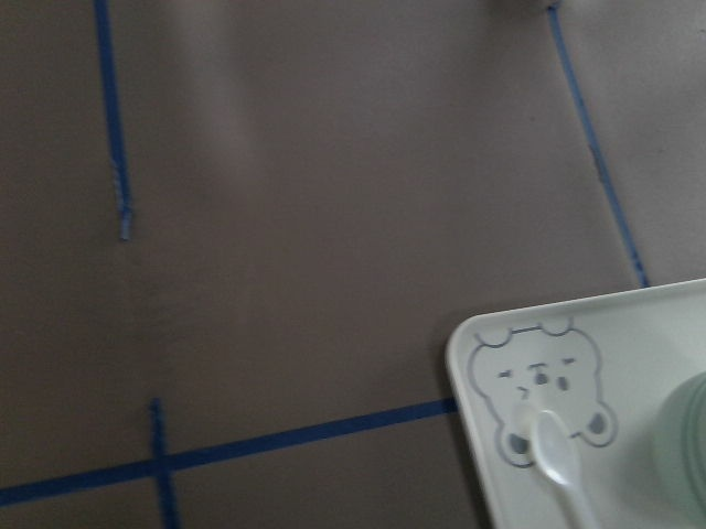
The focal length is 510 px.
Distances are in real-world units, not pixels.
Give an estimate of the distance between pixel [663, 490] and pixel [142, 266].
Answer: Approximately 41.2 cm.
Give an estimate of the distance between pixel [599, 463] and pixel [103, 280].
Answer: Approximately 37.4 cm.
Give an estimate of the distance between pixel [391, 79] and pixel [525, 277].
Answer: Approximately 19.7 cm.
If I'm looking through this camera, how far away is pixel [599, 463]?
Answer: Approximately 37.7 cm.
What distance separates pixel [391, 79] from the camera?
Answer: Approximately 42.9 cm.
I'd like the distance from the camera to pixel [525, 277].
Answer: Approximately 40.8 cm.
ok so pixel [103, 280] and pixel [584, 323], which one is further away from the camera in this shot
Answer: Pixel [584, 323].
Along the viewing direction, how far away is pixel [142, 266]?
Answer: Approximately 34.5 cm.
